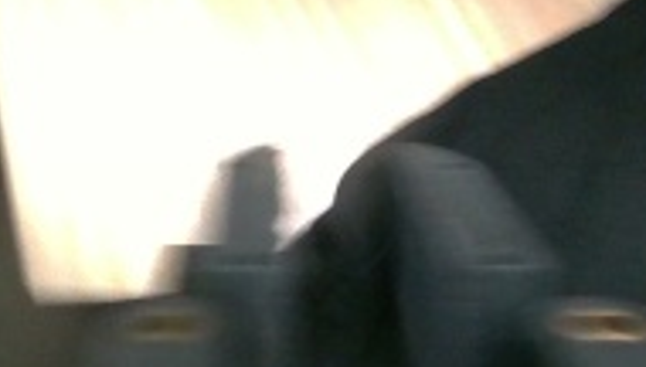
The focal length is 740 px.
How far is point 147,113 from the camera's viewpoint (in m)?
0.130

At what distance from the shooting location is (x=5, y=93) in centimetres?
13.0

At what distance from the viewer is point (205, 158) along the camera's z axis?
10.8 cm

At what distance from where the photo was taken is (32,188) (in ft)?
0.399

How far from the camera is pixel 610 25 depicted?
0.134 metres

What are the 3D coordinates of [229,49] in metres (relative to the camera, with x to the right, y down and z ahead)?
(-0.018, -0.025, 0.137)

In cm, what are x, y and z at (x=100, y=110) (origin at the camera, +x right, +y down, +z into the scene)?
(-4.0, -1.3, 13.0)

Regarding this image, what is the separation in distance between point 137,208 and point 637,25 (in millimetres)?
94

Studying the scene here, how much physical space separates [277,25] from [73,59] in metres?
0.039

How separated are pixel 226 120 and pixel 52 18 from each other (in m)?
0.044

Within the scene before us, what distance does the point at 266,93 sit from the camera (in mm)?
132

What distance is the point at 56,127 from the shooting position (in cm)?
12.8

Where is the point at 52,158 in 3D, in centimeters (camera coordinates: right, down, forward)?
(-4.7, -0.4, 12.5)

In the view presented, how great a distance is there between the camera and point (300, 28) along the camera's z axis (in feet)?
0.461

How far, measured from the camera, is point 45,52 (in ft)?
0.442
